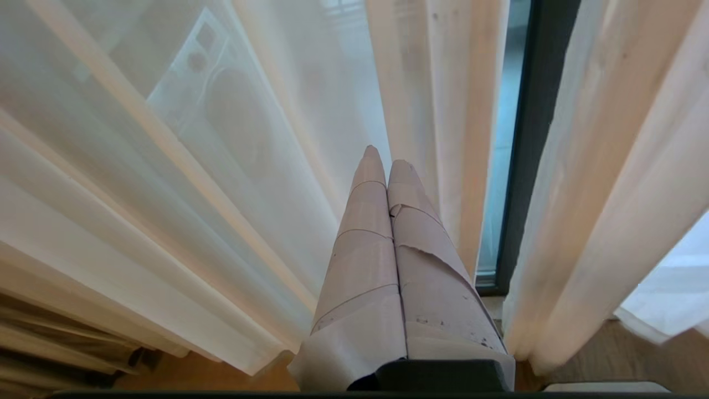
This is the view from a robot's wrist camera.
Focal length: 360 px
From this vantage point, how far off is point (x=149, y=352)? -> Point (x=149, y=352) sits about 160.4 centimeters away.
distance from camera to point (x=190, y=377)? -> 148.9 centimeters.
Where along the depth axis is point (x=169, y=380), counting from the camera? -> The camera is 150.1 centimeters from point (x=169, y=380).
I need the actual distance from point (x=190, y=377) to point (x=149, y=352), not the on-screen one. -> Estimated: 27.1 centimeters.
